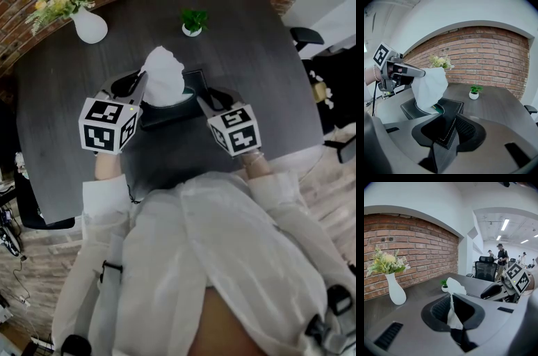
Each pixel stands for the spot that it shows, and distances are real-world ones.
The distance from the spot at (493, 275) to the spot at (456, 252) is 92.3 cm.
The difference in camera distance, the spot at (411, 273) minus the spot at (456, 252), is -58.2 cm.
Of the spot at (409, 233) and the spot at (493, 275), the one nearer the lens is the spot at (409, 233).
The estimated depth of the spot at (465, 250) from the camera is 97.8 cm.
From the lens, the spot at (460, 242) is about 98.3 cm away.
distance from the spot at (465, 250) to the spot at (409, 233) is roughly 92.1 cm
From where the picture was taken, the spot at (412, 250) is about 39.4 cm away.
